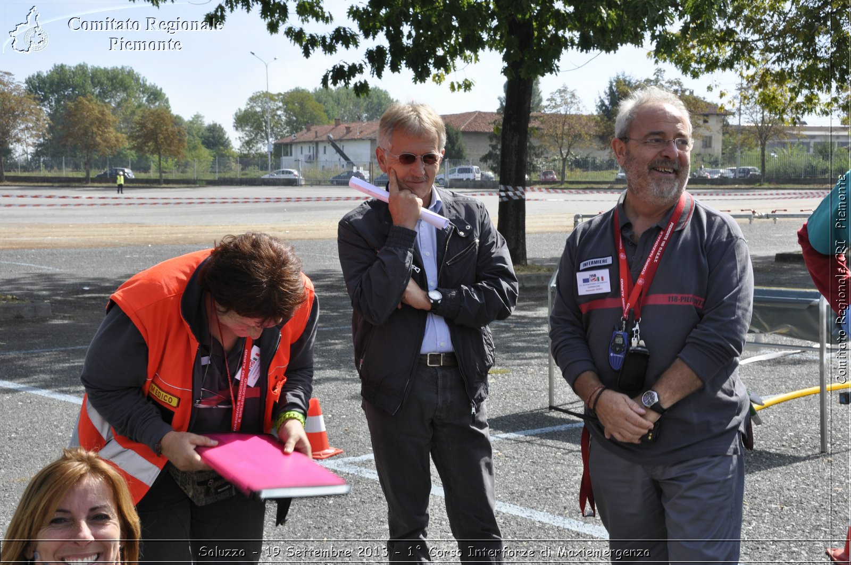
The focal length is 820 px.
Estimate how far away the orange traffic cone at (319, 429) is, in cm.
286.9
